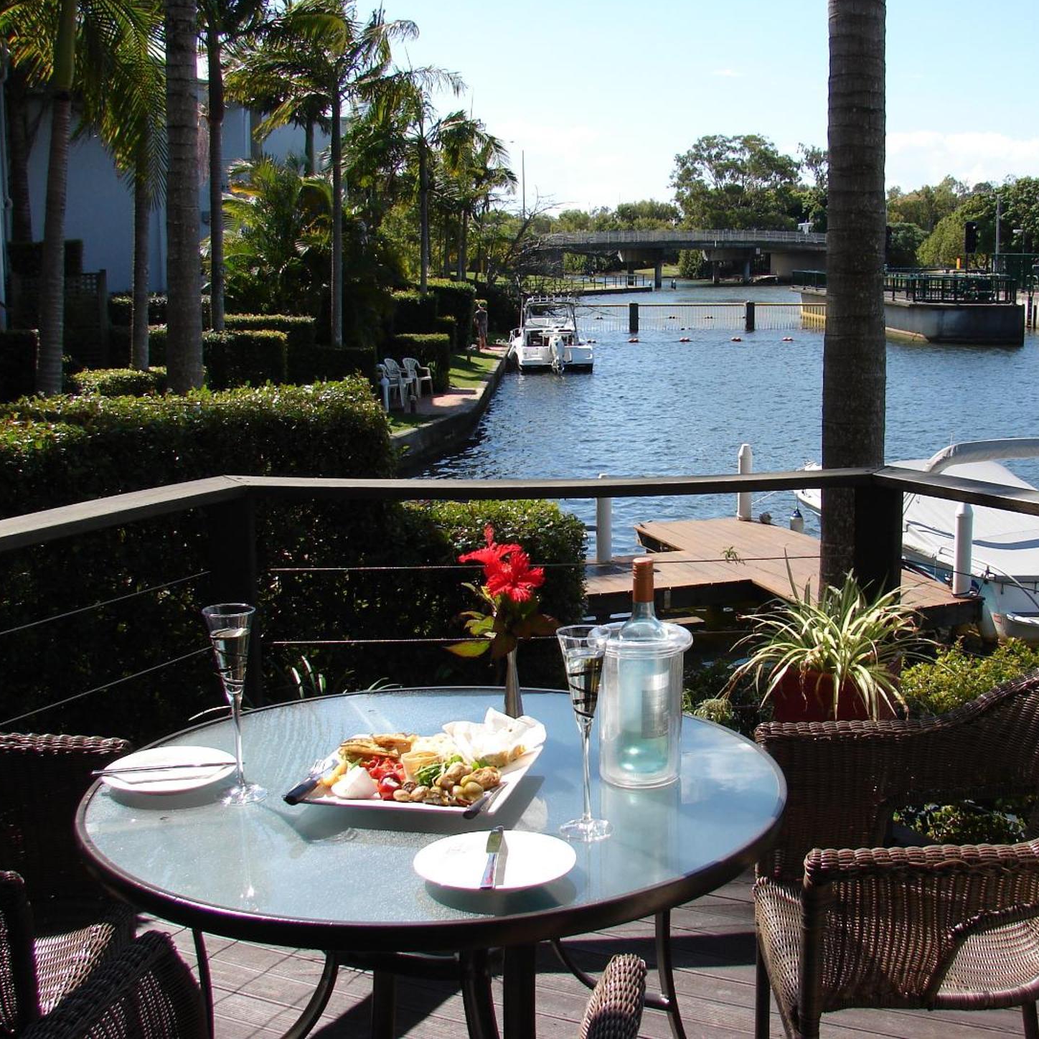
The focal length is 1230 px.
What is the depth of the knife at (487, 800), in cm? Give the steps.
Edge pixels: (465, 819), (506, 782)
Physical span across the view ≈ 8.6 cm
Apparent span = √((506 − 465)² + (819 − 782)²) = 55 px
Depth = focal length × physical span / apparent span = 1230 × 8.6 / 55 = 192.3 cm
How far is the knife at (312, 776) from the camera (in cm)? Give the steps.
Edge pixels: (338, 753), (287, 804)
Physical span across the view ≈ 11.7 cm
Apparent span = √((338 − 287)² + (804 − 753)²) = 72 px
Depth = focal length × physical span / apparent span = 1230 × 11.7 / 72 = 199.9 cm
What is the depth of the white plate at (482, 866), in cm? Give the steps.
Edge pixels: (412, 862), (575, 859)
Physical span across the view ≈ 23.0 cm
Apparent span = √((575 − 412)² + (862 − 859)²) = 163 px
Depth = focal length × physical span / apparent span = 1230 × 23.0 / 163 = 173.6 cm
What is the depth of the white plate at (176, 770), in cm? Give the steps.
Edge pixels: (99, 774), (236, 766)
Physical span across the view ≈ 23.7 cm
Apparent span = √((236 − 99)² + (774 − 766)²) = 137 px
Depth = focal length × physical span / apparent span = 1230 × 23.7 / 137 = 212.8 cm
